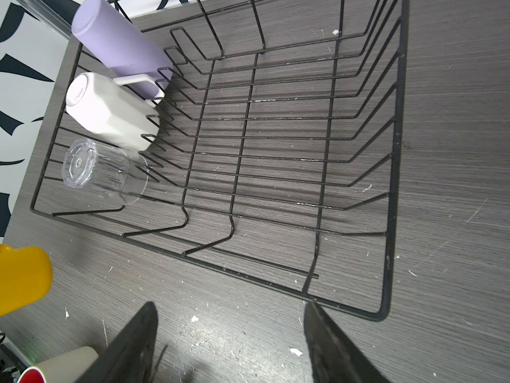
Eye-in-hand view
Query: Drag the lilac tumbler horizontally toward the nearest side edge of the frame. Which of its sides is at the front, left or right?
Result: Left.
Query: If someone pokes the right side of the yellow mug from the camera's perspective, does it slide closer or farther with respect to the lilac tumbler?
Result: Farther.
Query: Reading the picture downward from its upper edge, which comes last, the lilac tumbler or the yellow mug?
Result: The yellow mug.
Query: From the camera's view, is it false that the yellow mug is to the left of the gripper?
Result: No.
